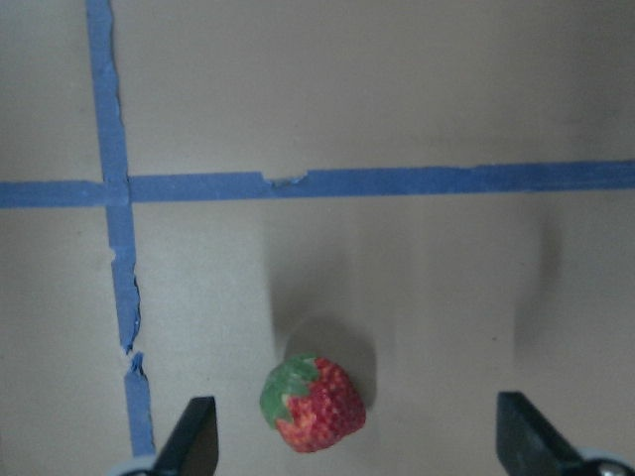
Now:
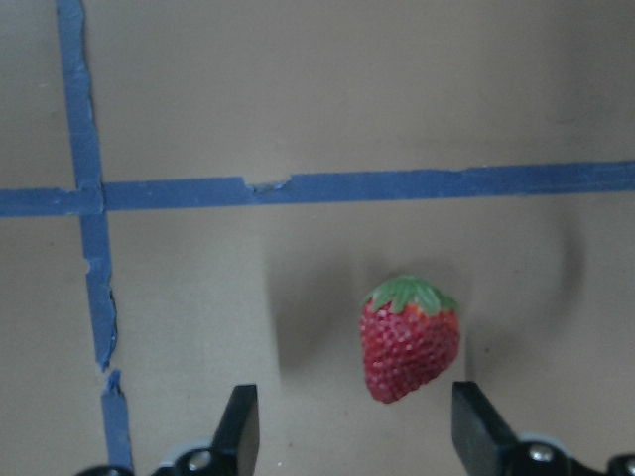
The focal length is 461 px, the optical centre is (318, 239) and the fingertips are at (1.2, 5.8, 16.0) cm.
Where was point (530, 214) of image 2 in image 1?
[534, 210]
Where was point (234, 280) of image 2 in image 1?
[252, 269]
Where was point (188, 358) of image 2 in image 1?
[207, 343]
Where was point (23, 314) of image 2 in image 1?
[51, 300]
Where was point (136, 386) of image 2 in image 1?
[158, 368]
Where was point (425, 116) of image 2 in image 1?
[436, 116]
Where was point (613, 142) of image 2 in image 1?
[618, 142]
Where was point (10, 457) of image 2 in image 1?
[36, 435]
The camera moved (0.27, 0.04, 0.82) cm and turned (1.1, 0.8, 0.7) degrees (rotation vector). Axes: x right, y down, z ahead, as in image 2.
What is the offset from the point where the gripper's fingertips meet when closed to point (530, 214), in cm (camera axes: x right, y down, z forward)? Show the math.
Same point in image 1: (534, 210)
Lens distortion: small
Corrected for the turn = (534, 210) rotated by (-1.1, -0.8, -0.7) degrees = (526, 216)
Disparity in x = 526 − 530 = -4 px, too small to triangulate
Depth ≈ 15.6 cm
Right of the camera = (x − centre x) × depth ÷ focal length = (530 − 318) × 15.6 ÷ 461 = 7.2 cm
Down from the camera = (y − centre y) × depth ÷ focal length = (214 − 239) × 15.6 ÷ 461 = -0.8 cm
Offset = (right, down, depth) − fingertips = (7.2, -0.8, 15.6) − (1.2, 5.8, 16.0) = (6.0, -6.6, -0.4) cm
Between the fingers? no
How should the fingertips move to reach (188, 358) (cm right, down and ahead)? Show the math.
Same point in image 1: (207, 343)
Lens distortion: small
Corrected for the turn = (207, 343) rotated by (-1.1, -0.8, -0.7) degrees = (201, 354)
Disparity in x = 201 − 188 = 13 px
Pixels from centre = 201 − 318 = -117 px
Depth = (focal length × move right − pixels from centre × move ahead) ÷ disparity = (461 × 0.27 − (-117) × 0.82) ÷ 13 = (124.47 − (-95.94)) ÷ 13 = 220.41 ÷ 13 = 17.0 cm
Right of the camera = (x − centre x) × depth ÷ focal length = (188 − 318) × 17.0 ÷ 461 = -4.8 cm
Down from the camera = (y − centre y) × depth ÷ focal length = (358 − 239) × 17.0 ÷ 461 = 4.4 cm
Offset = (right, down, depth) − fingertips = (-4.8, 4.4, 17.0) − (1.2, 5.8, 16.0) = (-6.0, -1.4, 1.0) cm
Between the fingers? no
